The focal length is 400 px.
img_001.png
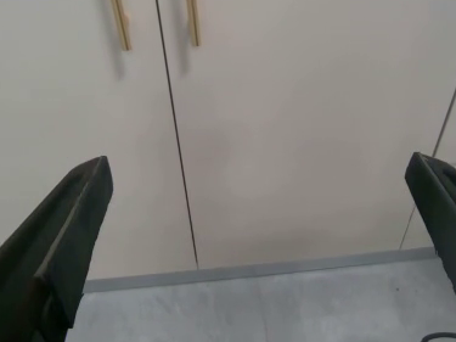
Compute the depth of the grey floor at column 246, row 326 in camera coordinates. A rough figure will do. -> 780 mm
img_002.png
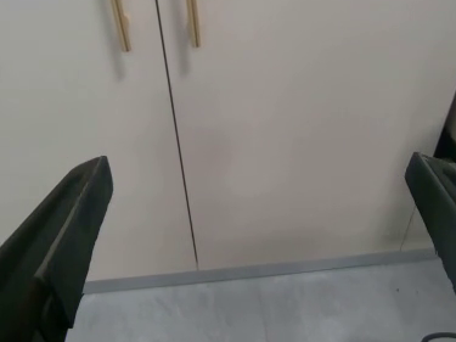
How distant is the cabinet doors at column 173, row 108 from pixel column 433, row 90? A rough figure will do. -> 367 mm
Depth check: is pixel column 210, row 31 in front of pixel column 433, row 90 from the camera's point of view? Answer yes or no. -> yes
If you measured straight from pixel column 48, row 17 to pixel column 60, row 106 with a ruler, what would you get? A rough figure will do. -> 111 mm
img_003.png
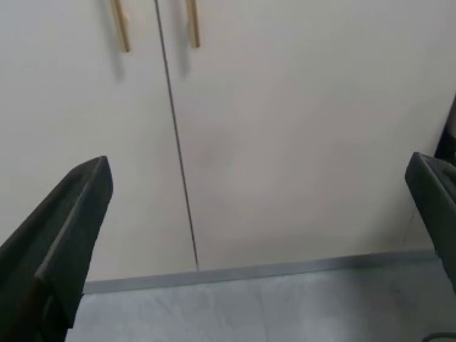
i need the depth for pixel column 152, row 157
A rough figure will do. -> 580 mm
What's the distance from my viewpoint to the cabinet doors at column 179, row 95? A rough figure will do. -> 524 mm
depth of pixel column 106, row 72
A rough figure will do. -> 492 mm
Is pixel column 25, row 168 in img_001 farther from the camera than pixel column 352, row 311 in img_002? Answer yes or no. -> no
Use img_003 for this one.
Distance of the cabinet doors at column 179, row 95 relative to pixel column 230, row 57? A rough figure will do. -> 82 mm
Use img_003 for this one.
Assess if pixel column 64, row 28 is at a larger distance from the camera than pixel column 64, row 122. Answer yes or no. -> no
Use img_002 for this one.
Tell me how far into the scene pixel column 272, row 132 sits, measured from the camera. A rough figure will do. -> 579 mm
